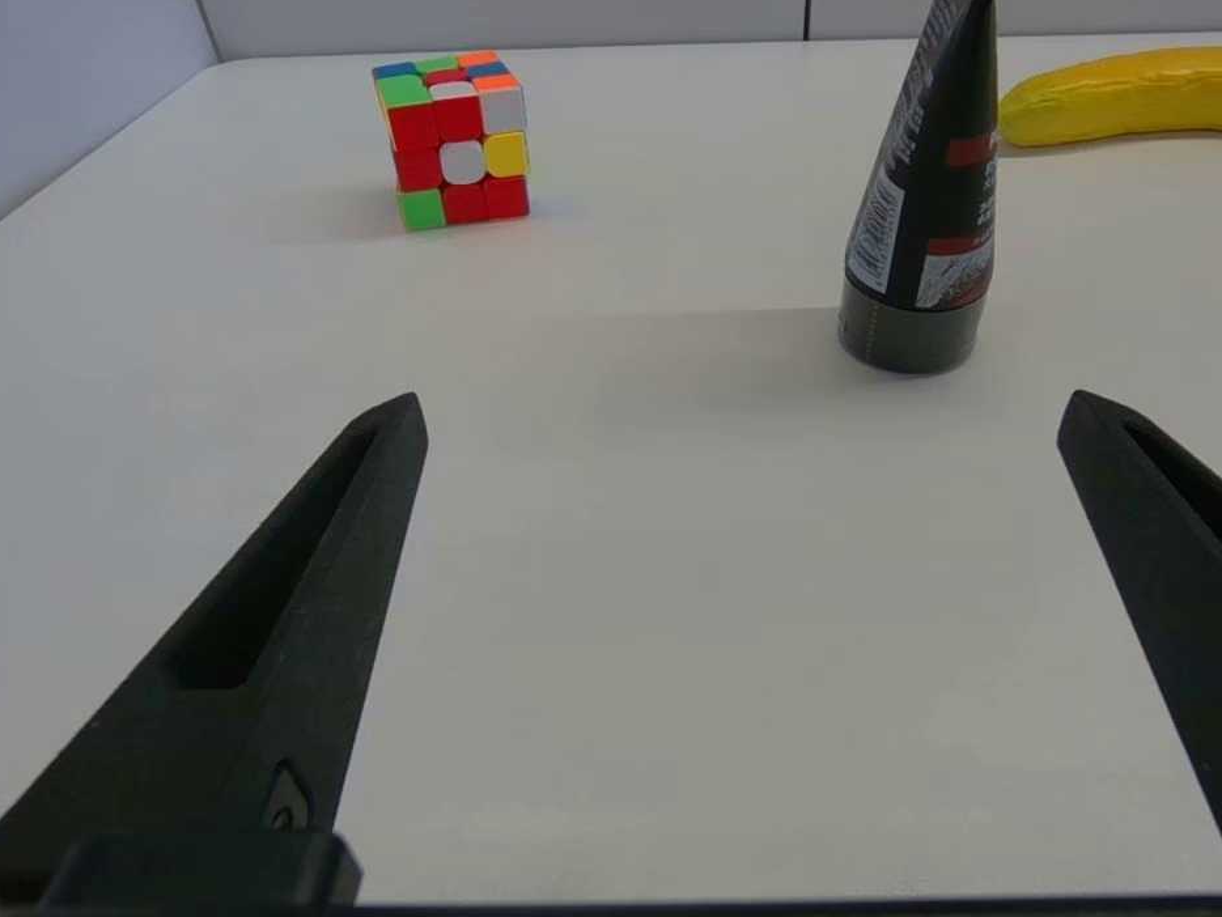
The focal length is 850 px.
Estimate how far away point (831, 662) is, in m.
0.201
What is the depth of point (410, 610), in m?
0.216
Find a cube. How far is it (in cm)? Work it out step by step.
Location: (453, 97)
Opposite edges: (443, 57), (468, 223)
Size in the image = √((468 − 443)² + (223 − 57)²) = 168 px
Real size ≈ 7.1 cm
Distance = focal length × real size ÷ size in the image = 850 × 7.1 ÷ 168 = 35.9 cm
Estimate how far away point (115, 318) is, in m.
0.326
